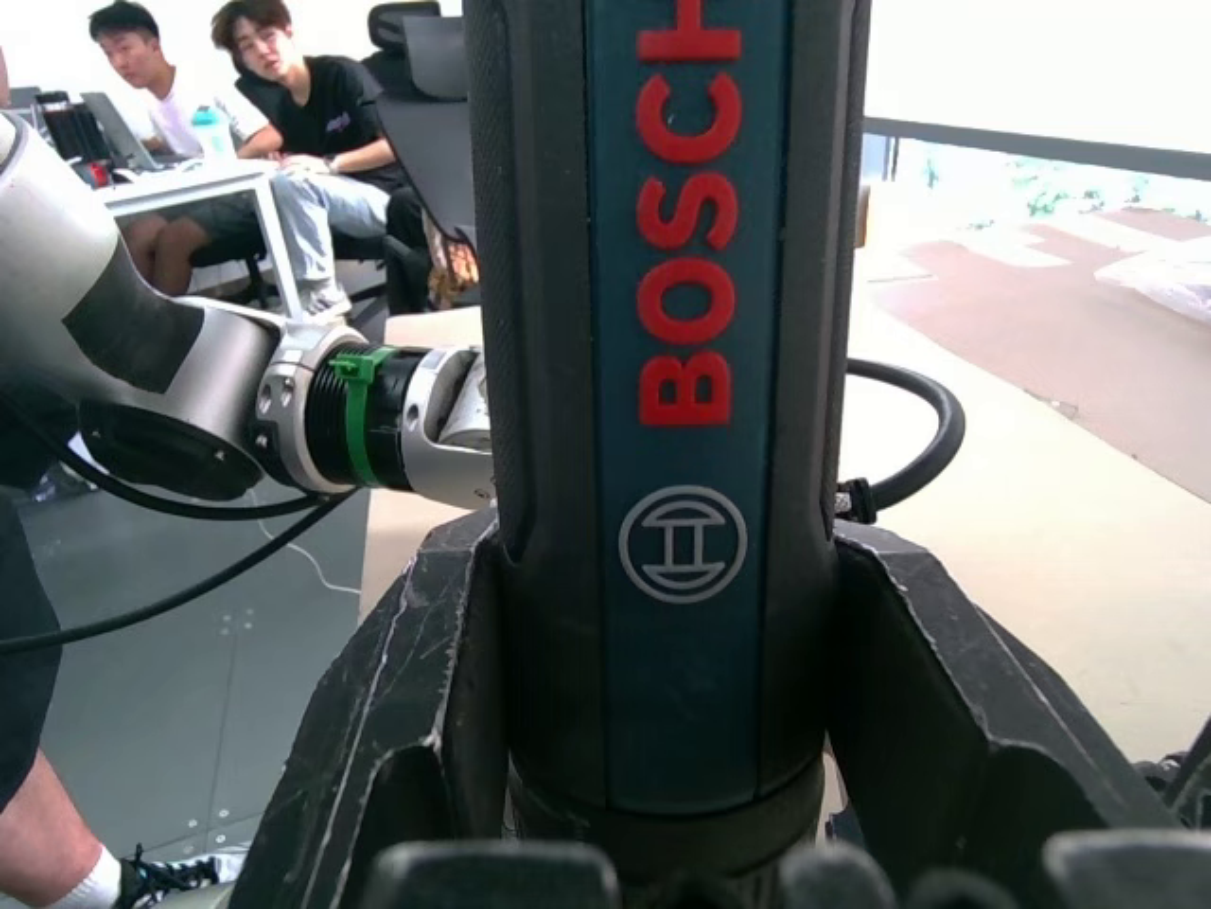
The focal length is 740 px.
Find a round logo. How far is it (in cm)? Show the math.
Position in the image: (684, 540)
Opposite edges: (619, 545), (746, 545)
Size in the image = 746 - 619 = 127 px
Real size: about 1.1 cm
Depth = focal length * real size / size in the image = 740 * 1.1 / 127 = 6.4 cm
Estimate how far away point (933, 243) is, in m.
0.766
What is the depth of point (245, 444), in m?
0.275
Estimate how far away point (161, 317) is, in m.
0.265
